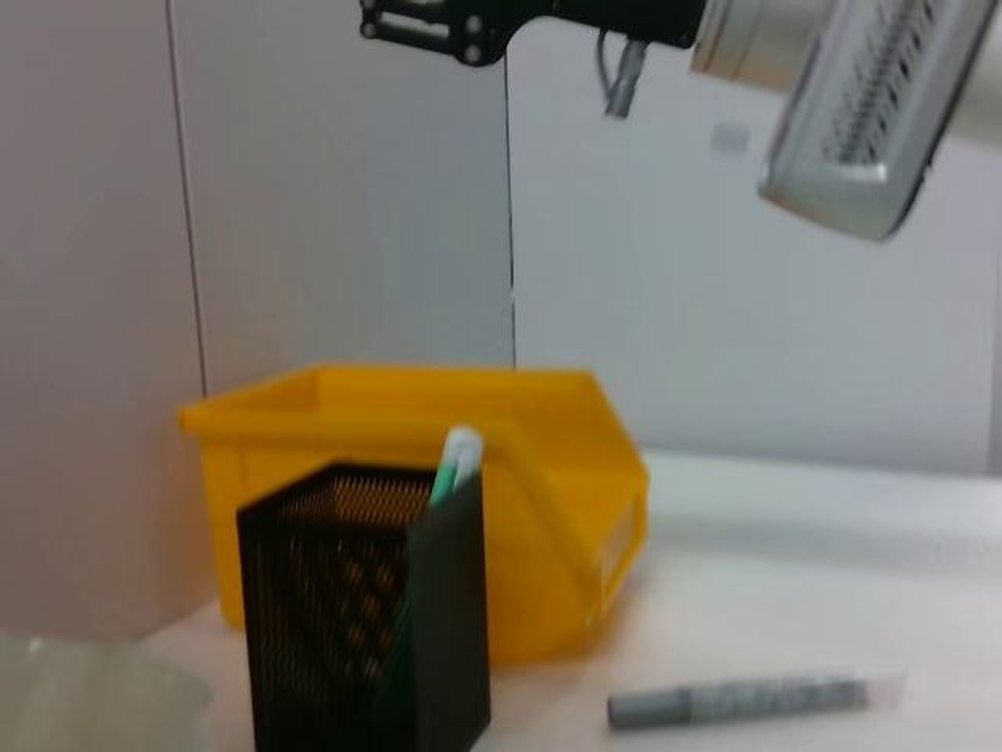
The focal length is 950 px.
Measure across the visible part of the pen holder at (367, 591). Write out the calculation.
True size ≈ 9.8 cm
Edge pixels: (246, 614), (485, 605)
Size in the image = √((485 - 246)² + (614 - 605)²) = 239 px
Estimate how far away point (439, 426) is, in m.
0.440
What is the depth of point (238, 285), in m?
0.569
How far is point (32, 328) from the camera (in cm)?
44.9
